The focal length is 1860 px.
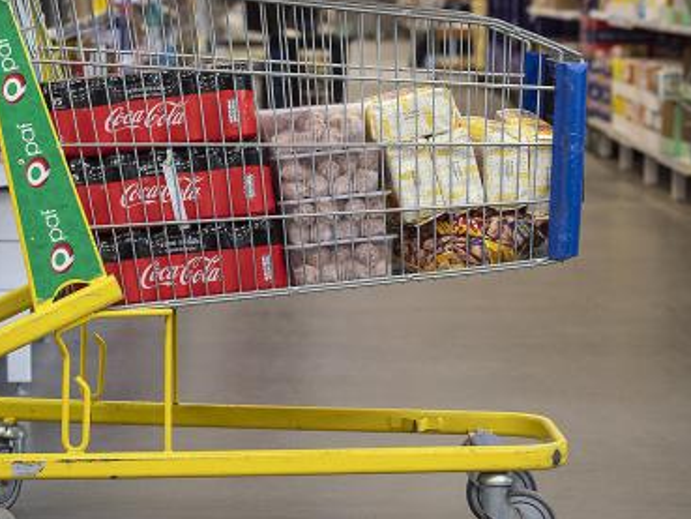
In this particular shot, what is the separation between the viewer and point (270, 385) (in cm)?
458

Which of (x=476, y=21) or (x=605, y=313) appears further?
(x=605, y=313)

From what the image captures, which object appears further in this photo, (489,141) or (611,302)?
(611,302)

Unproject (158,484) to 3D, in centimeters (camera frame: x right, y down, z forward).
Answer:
(-36, 43, 357)

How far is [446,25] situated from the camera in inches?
121

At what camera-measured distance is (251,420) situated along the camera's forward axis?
127 inches

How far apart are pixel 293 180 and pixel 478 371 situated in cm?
185

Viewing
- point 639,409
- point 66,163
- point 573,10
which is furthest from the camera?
point 573,10

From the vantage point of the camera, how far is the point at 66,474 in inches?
116

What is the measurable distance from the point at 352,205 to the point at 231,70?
0.30 meters

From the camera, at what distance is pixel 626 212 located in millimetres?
8355

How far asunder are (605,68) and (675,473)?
25.2ft

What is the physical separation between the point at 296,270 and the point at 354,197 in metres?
0.15

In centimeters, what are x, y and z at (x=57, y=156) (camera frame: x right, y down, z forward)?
(-45, -16, 287)

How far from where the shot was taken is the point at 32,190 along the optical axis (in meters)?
2.86

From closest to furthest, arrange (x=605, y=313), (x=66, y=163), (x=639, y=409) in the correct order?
1. (x=66, y=163)
2. (x=639, y=409)
3. (x=605, y=313)

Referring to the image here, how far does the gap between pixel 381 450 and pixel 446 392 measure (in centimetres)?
156

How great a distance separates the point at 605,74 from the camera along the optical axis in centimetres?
1115

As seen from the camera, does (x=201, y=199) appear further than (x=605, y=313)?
No

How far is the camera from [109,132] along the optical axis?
115 inches

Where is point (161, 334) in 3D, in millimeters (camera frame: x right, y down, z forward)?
(-512, 209, 5193)

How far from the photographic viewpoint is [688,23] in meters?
8.79

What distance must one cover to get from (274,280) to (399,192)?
25 centimetres
